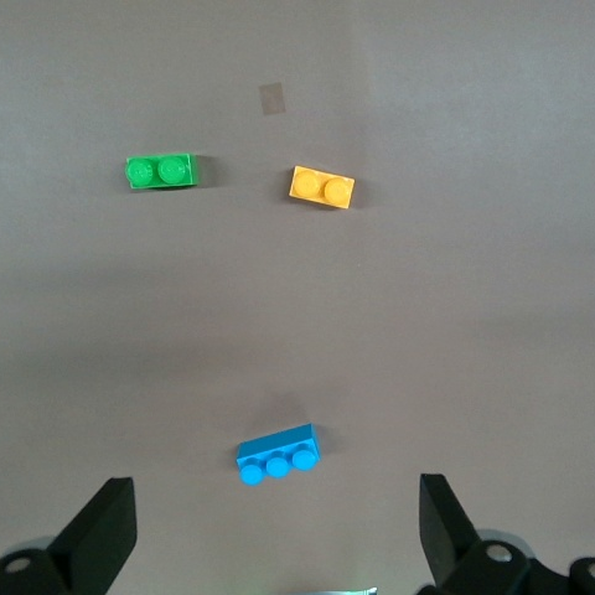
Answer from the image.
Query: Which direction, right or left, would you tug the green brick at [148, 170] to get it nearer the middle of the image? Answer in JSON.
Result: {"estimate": "right"}
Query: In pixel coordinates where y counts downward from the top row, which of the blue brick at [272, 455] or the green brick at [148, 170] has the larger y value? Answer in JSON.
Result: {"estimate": "the blue brick"}
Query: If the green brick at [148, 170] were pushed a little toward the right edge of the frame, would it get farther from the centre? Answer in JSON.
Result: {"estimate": "no"}
